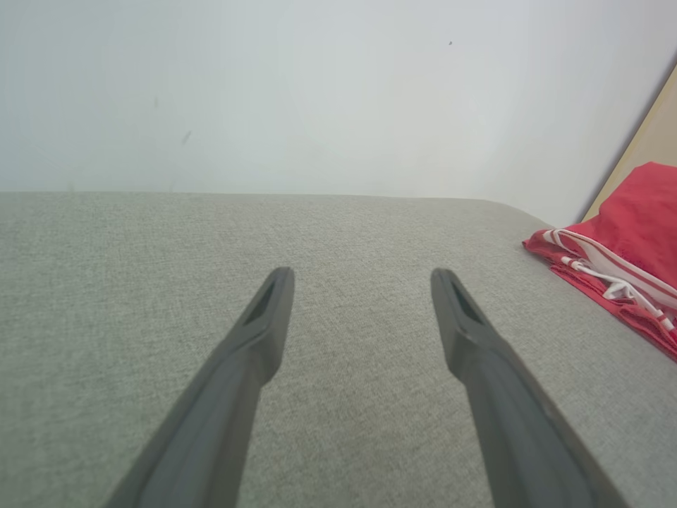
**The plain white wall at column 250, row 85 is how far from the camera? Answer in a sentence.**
Seen from the camera, the plain white wall at column 250, row 85 lies at a depth of 41.5 cm.

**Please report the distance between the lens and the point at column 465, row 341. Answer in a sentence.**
The picture puts the point at column 465, row 341 at a depth of 7.9 cm.

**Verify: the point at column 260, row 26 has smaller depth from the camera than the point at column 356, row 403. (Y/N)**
N.

